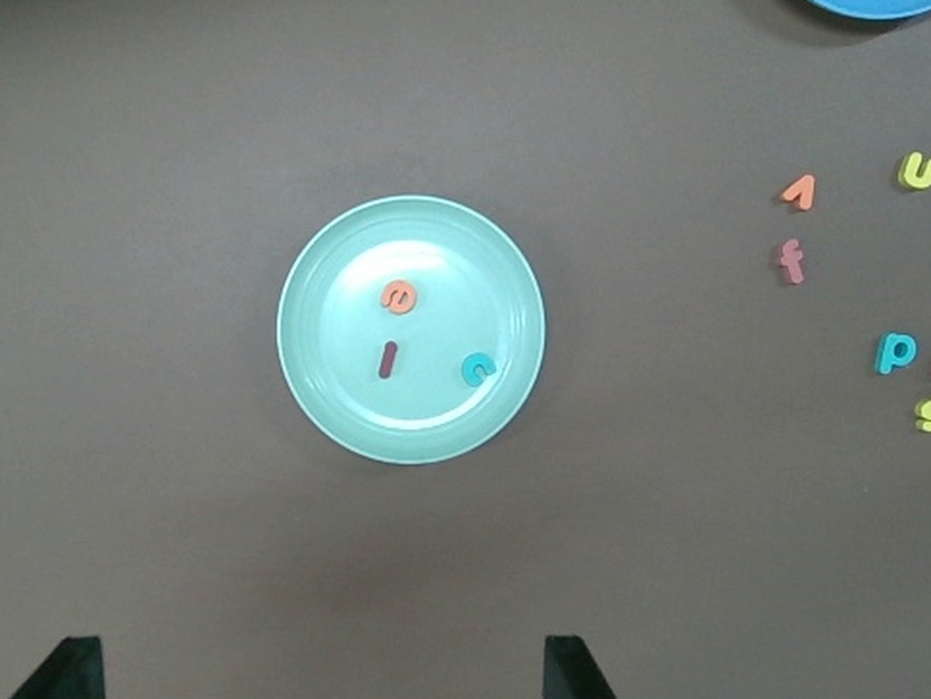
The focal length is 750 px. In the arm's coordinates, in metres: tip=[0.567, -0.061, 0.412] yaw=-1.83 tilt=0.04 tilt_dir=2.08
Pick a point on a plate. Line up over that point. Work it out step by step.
Plate: pixel (412, 274)
Spot straight below the gripper: (377, 388)
Error right in the picture ≈ 0.028 m
Error up in the picture ≈ 0.086 m
Picture right, in the arm's axes = (cos(yaw), sin(yaw)) = (cos(-1.83), sin(-1.83)) = (-0.256, -0.967)
Picture up, in the arm's axes = (-sin(yaw), cos(yaw)) = (0.967, -0.256)
Move = error right · picture right + error up · picture up = 0.028 · (-0.256, -0.967) + 0.086 · (0.967, -0.256) = (0.076, -0.049) m
Goal = tip + move = (0.567, -0.061) + (0.076, -0.049) = (0.643, -0.110) m
Length of the move = √(0.076² + (-0.049)²) = 0.090 m
Lined up already (within 0.02 m)? 0.090 ≥ 0.02, so no
